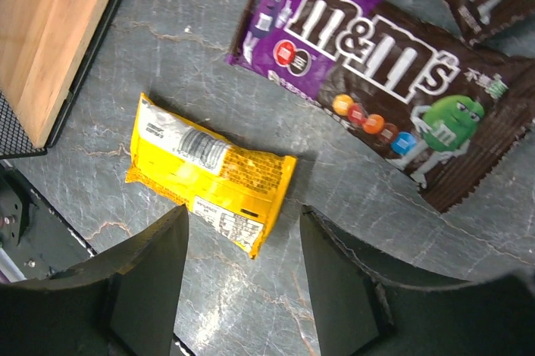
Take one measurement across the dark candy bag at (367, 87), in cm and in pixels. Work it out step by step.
True size: about 12.8 cm
Edge pixels: (236, 36), (512, 144)
Size in pixels = sqrt((512 - 236)^2 + (144 - 36)^2) = 296 px
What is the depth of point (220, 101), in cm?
19.8
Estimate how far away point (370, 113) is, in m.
0.136
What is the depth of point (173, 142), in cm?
19.3
